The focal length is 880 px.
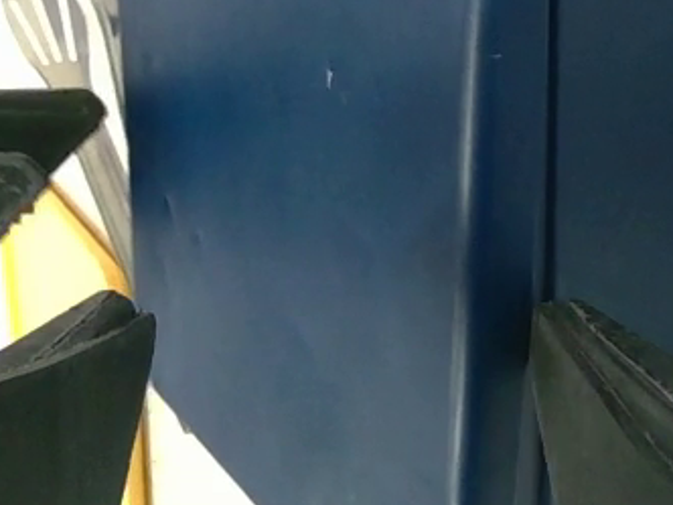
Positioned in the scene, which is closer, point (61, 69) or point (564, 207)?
point (564, 207)

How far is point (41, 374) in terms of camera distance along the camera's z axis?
0.10 metres

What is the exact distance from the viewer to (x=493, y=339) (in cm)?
14.6

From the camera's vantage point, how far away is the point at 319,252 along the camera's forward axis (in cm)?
18.3

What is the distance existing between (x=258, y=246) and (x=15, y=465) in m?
0.12

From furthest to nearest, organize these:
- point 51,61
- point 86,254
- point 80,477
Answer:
point 86,254 → point 51,61 → point 80,477

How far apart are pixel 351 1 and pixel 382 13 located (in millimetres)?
11

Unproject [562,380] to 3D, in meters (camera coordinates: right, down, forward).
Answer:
(0.032, 0.018, 0.124)

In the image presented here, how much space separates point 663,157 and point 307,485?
0.11 m

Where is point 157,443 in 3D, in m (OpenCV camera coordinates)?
(-0.109, 0.115, 0.545)

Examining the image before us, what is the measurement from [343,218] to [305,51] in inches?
1.39

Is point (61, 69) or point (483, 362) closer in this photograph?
point (483, 362)

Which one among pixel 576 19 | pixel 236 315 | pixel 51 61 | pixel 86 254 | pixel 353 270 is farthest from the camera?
pixel 86 254

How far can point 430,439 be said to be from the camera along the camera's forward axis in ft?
0.52

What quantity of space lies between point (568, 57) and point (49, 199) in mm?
549

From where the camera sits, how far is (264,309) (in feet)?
0.69

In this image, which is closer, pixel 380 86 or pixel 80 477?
pixel 80 477

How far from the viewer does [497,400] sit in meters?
0.15

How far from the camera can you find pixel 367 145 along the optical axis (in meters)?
0.16

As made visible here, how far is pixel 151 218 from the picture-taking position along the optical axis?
27.5 cm

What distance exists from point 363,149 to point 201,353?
0.11 metres

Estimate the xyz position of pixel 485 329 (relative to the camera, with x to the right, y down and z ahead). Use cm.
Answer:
(2.5, 1.3, 14.5)

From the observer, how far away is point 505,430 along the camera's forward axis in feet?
0.50
